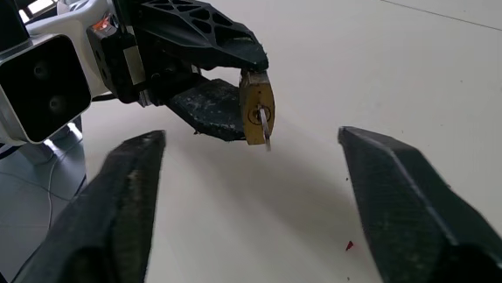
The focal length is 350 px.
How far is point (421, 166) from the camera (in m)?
0.07
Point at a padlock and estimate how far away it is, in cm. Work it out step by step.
Position in the image: (254, 107)
Endpoints: (254, 73), (260, 144)
Size in pixels = √((260 − 254)² + (144 − 73)²) = 71 px
True size ≈ 2.6 cm
Depth = focal length × true size / size in pixels = 350 × 2.6 / 71 = 12.8 cm
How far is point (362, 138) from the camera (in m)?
0.09
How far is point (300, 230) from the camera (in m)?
0.22
